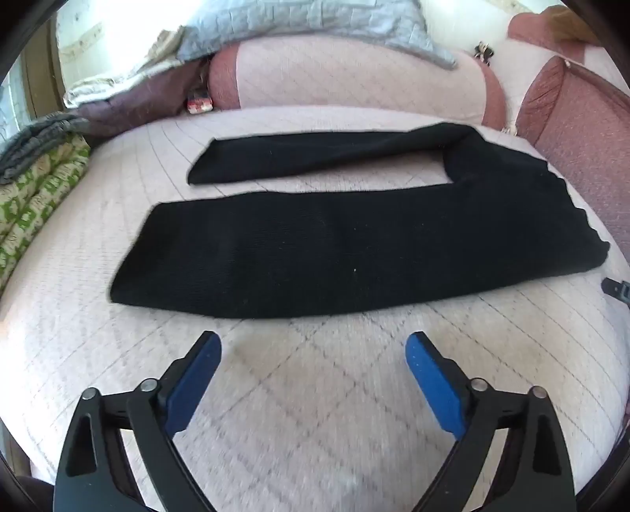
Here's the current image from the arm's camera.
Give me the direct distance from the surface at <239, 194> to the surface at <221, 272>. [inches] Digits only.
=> 3.0
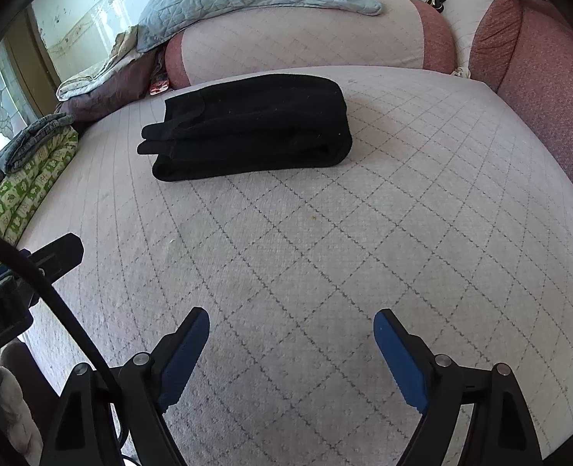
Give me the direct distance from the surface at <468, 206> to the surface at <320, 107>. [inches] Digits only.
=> 6.3
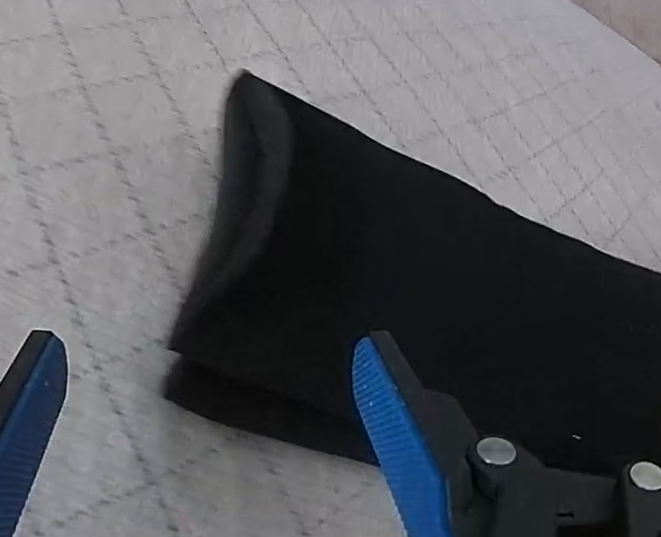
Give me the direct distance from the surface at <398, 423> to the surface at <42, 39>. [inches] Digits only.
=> 8.0
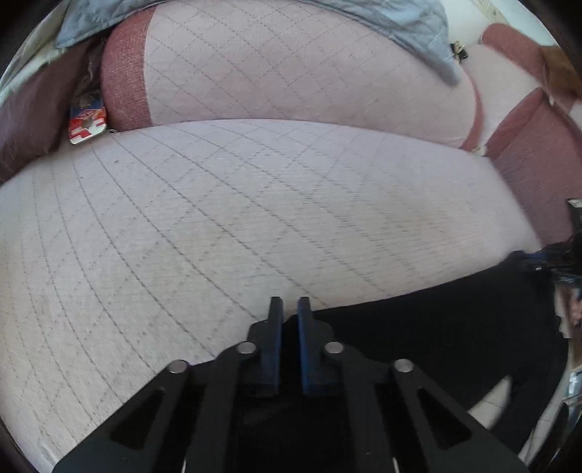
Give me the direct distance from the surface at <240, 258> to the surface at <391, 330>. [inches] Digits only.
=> 4.2
